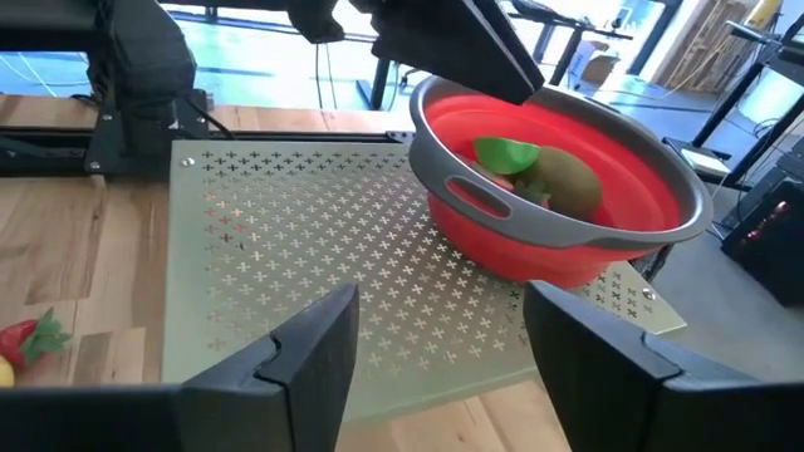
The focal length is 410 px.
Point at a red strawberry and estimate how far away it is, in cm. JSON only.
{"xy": [34, 338], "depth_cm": 29.4}
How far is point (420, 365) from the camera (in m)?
0.208
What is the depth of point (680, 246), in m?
2.353
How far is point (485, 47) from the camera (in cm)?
19.3
